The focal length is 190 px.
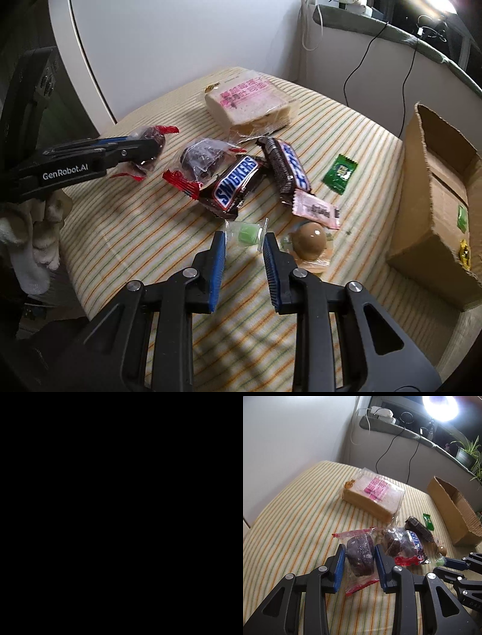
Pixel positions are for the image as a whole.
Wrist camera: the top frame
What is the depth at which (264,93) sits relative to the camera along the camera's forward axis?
0.199 meters

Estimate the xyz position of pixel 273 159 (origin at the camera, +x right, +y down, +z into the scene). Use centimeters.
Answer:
(2.9, -3.1, 16.0)

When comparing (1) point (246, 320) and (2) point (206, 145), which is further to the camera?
(2) point (206, 145)

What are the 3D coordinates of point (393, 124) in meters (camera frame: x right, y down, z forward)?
(0.471, -0.215, 0.395)

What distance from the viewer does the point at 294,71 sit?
1.790ft

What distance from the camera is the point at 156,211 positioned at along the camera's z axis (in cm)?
16.1

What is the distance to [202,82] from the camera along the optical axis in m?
0.322

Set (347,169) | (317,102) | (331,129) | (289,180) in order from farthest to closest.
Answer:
(317,102) → (331,129) → (347,169) → (289,180)

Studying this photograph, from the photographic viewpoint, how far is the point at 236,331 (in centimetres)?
10.3

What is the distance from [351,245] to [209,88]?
0.256 metres

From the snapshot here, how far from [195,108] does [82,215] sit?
0.223m

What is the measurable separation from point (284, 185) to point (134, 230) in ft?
0.459

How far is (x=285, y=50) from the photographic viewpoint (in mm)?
451

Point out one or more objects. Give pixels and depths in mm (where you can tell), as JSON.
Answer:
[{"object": "brown round sweet", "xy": [310, 238], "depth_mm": 126}, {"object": "green sachet", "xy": [340, 172], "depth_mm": 167}, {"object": "green packet", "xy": [462, 217]}, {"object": "cardboard box", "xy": [422, 187]}, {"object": "yellow candy", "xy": [464, 254]}, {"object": "pink sachet", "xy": [316, 210], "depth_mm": 140}]

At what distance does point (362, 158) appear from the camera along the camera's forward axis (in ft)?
0.595

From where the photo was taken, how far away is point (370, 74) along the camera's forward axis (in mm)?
351

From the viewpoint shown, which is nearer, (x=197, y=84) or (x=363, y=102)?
(x=197, y=84)

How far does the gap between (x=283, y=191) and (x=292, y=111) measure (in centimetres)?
11.7
